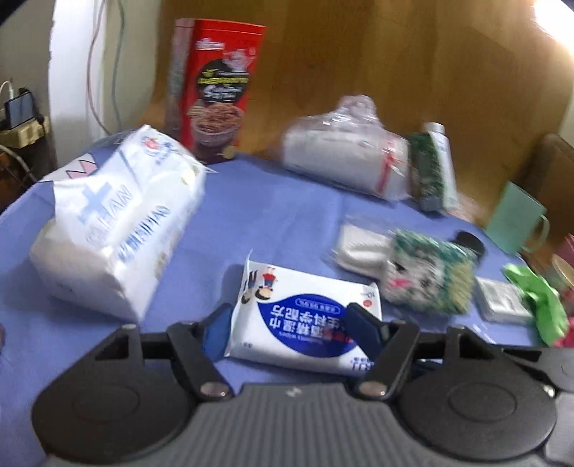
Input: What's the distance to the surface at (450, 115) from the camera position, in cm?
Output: 33.7 centimeters
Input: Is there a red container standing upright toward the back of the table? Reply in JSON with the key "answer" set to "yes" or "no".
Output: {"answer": "yes"}
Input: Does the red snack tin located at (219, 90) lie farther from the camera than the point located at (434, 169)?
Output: nope
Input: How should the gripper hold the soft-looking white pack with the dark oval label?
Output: Gently, by its sides, without squeezing hard.
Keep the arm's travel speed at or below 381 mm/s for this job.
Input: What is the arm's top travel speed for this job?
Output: 381 mm/s
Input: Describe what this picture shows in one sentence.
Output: A black gripper is in front of a small white pack with a dark blue oval label, on a blue surface with various packages and other items around it.
